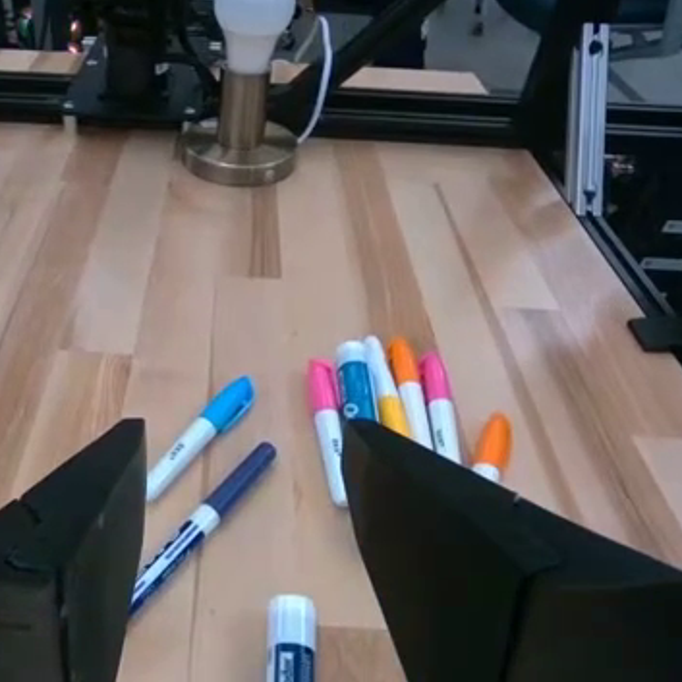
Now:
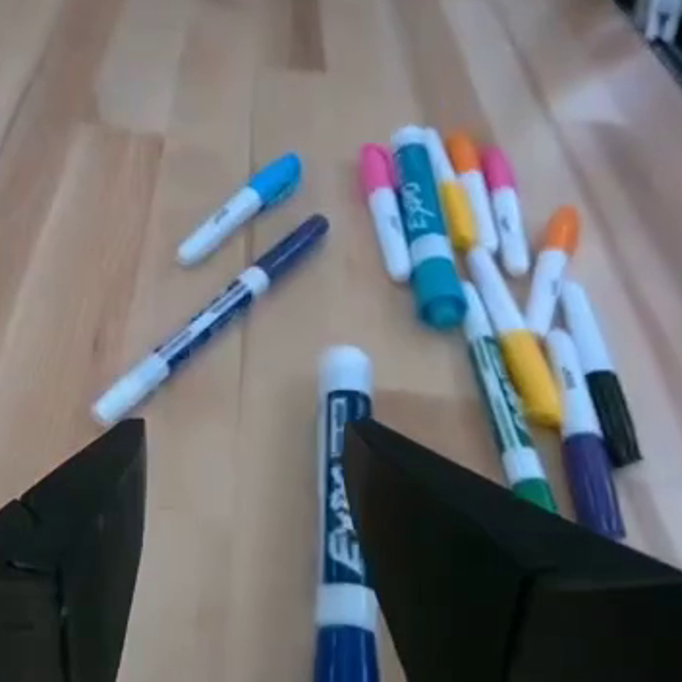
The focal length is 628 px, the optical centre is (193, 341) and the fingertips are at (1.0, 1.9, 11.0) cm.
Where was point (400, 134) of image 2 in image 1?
[343, 348]
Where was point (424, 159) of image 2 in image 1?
[363, 376]
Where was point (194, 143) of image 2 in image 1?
[158, 365]
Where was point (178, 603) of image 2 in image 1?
out of view
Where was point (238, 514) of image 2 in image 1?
out of view
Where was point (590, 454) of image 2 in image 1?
out of view
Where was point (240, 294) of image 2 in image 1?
[192, 536]
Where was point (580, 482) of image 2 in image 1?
out of view
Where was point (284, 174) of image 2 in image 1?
[238, 398]
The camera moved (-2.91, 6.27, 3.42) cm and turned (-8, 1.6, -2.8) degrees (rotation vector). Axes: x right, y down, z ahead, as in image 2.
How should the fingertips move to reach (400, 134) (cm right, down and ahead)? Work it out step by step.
Match in image 1: (343, 348)
Lens distortion: small
Without the rotation = (343, 348) rotated by (8, -1.6, 2.8) degrees = (327, 267)
Shift in y = 267 - 134 = 133 px
Pixels from centre = 267 - 341 = -74 px
Depth = (focal length * move down - pixels from centre * move ahead) / shift = (628 * 6.27 - (-74) * 3.42) / 133 = (3937.56 - (-253.08)) / 133 = 4190.64 / 133 = 31.5 cm
Right of the camera ≈ 10.5 cm
Down from the camera ≈ -10.5 cm
From the fingertips = (right, down, depth) - fingertips = (10.5, -10.5, 31.5) - (1.0, 1.9, 11.0) = (9.5, -12.4, 20.5) cm
Is that point where the fingertips would close? no
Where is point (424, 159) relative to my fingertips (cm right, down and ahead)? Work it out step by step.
Match in image 1: (363, 376)
Lens distortion: small
Without the rotation = (363, 376) rotated by (8, -1.6, 2.8) degrees = (345, 296)
Shift in y = 296 - 159 = 137 px
Pixels from centre = 296 - 341 = -45 px
Depth = (focal length * move down - pixels from centre * move ahead) / shift = (628 * 6.27 - (-45) * 3.42) / 137 = (3937.56 - (-153.9)) / 137 = 4091.46 / 137 = 29.9 cm
Right of the camera = (x - centre x) * depth / focal length = (424 - 193) * 29.9 / 628 = 11.0 cm
Down from the camera = (y - centre y) * depth / focal length = (159 - 341) * 29.9 / 628 = -8.7 cm
From the fingertips = (right, down, depth) - fingertips = (11.0, -8.7, 29.9) - (1.0, 1.9, 11.0) = (10.0, -10.6, 18.9) cm
Is that point where the fingertips would close? no
